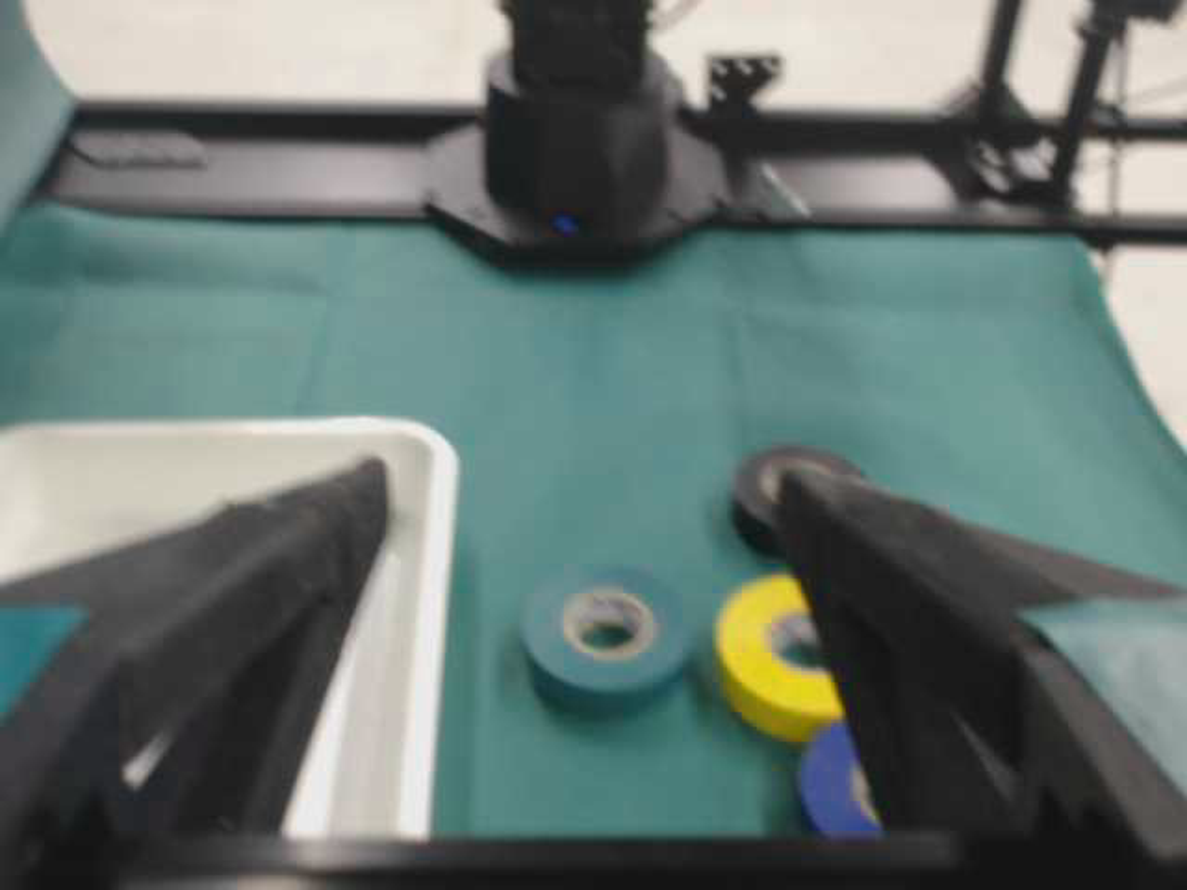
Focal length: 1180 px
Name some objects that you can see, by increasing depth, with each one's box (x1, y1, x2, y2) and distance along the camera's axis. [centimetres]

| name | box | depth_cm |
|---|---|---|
| blue tape roll | [799, 721, 881, 838] | 43.4 |
| yellow tape roll | [716, 575, 844, 744] | 46.4 |
| blue tape roll | [521, 567, 692, 714] | 51.2 |
| white plastic tray | [0, 419, 458, 838] | 56.3 |
| black tape roll | [733, 447, 862, 556] | 57.0 |

